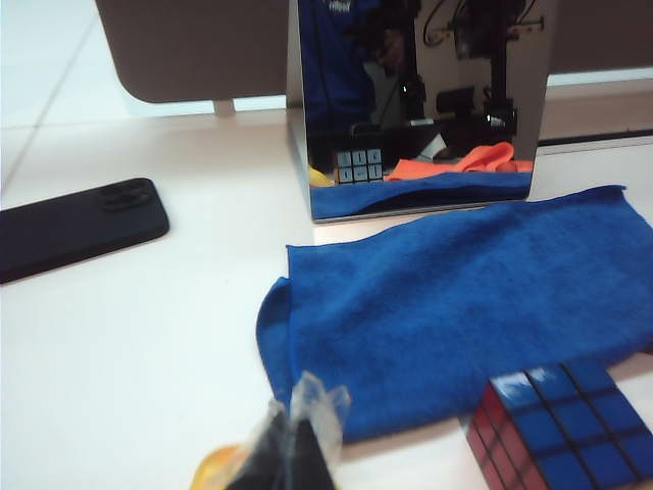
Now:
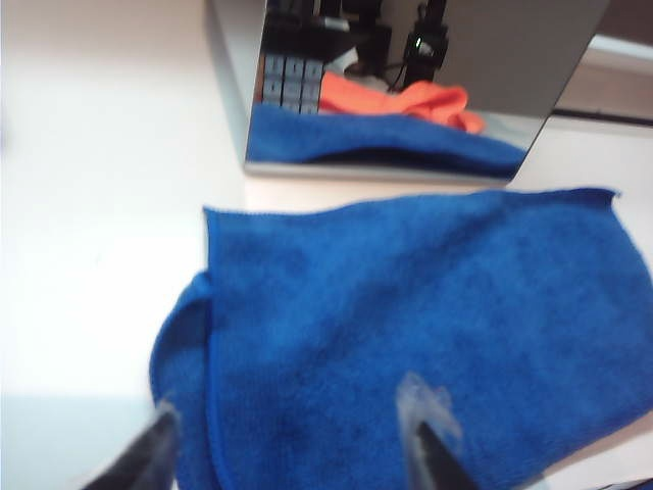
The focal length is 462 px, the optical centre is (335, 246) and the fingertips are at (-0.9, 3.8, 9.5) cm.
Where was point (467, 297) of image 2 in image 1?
[482, 279]
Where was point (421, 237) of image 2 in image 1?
[434, 240]
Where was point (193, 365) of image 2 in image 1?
[281, 330]
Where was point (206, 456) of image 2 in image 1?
[289, 376]
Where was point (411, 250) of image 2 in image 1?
[425, 249]
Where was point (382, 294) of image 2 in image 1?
[406, 280]
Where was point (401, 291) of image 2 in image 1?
[421, 277]
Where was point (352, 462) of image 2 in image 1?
[384, 379]
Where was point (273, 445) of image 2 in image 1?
[330, 368]
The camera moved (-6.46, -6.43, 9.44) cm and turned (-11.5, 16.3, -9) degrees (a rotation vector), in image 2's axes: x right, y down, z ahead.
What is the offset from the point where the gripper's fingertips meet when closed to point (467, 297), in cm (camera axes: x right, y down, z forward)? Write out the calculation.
In image 1: (482, 279)
Lens distortion: small
With the camera's turn undone = (482, 279) rotated by (11.5, -16.3, 9) degrees = (347, 198)
Disparity in x = 347 - 467 = -120 px
Pixels from centre = 347 - 335 = 12 px
Depth = (focal length * move right - pixels from centre * move ahead) / disparity = (462 * (-6.46) - 12 * 9.44) / (-120) = (-2984.52 - 113.28) / (-120) = -3097.8 / (-120) = 25.8 cm
Right of the camera = (x - centre x) * depth / focal length = (467 - 335) * 25.8 / 462 = 7.4 cm
Down from the camera = (y - centre y) * depth / focal length = (297 - 246) * 25.8 / 462 = 2.8 cm
Offset = (right, down, depth) - fingertips = (7.4, 2.8, 25.8) - (-0.9, 3.8, 9.5) = (8.3, -1.0, 16.3) cm
Would the fingertips close on that exact spot? no
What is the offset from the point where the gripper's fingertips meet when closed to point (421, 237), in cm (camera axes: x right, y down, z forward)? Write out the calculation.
In image 1: (434, 240)
Lens distortion: small
With the camera's turn undone = (434, 240) rotated by (11.5, -16.3, 9) degrees = (309, 152)
Disparity in x = 309 - 421 = -112 px
Pixels from centre = 309 - 335 = -26 px
Depth = (focal length * move right - pixels from centre * move ahead) / disparity = (462 * (-6.46) - (-26) * 9.44) / (-112) = (-2984.52 - (-245.44)) / (-112) = -2739.08 / (-112) = 24.5 cm
Right of the camera = (x - centre x) * depth / focal length = (421 - 335) * 24.5 / 462 = 4.6 cm
Down from the camera = (y - centre y) * depth / focal length = (237 - 246) * 24.5 / 462 = -0.5 cm
Offset = (right, down, depth) - fingertips = (4.6, -0.5, 24.5) - (-0.9, 3.8, 9.5) = (5.5, -4.3, 15.0) cm
Would the fingertips close on that exact spot? no
